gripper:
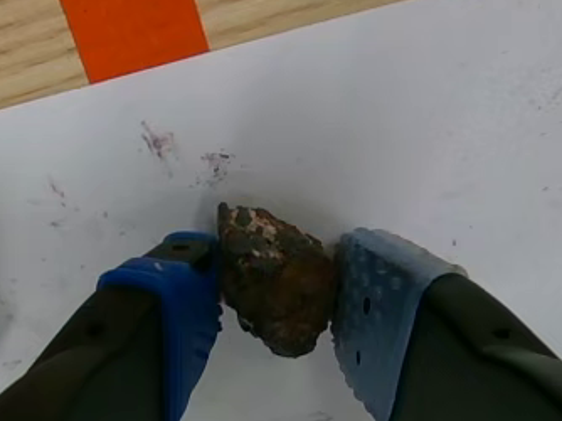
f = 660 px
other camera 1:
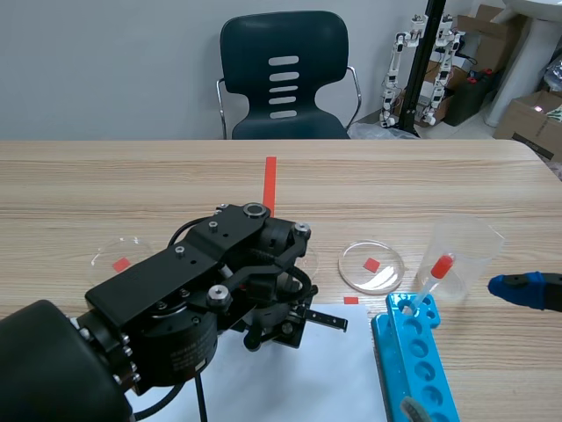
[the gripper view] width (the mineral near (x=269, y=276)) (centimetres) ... 2
